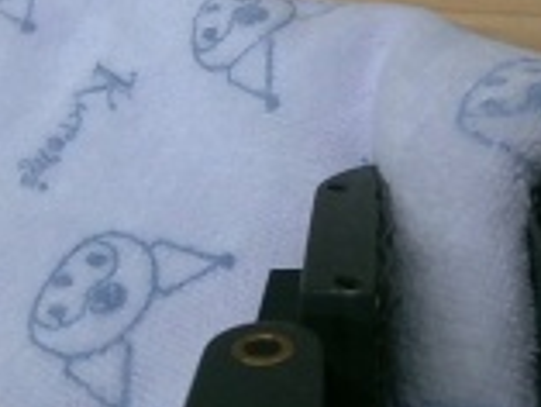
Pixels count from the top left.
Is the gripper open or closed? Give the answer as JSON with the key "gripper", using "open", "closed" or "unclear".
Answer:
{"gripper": "open"}
7.3 inches: is the towel at <463, 288> farther than that from the camera?
Answer:
No
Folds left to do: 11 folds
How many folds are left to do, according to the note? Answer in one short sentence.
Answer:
There are 11 folds left to do.
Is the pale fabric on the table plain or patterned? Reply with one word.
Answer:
Patterned
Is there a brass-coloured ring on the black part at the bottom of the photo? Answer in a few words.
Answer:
Yes, there is one.
